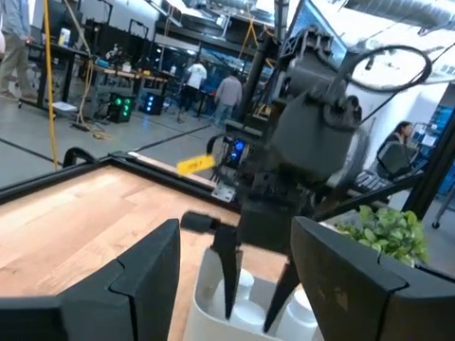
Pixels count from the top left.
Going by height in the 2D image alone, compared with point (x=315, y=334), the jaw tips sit higher.
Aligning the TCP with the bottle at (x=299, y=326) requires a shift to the right.
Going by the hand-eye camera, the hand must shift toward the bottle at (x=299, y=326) down.
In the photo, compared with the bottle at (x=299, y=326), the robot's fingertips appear higher.
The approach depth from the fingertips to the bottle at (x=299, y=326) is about 17.1 centimetres.
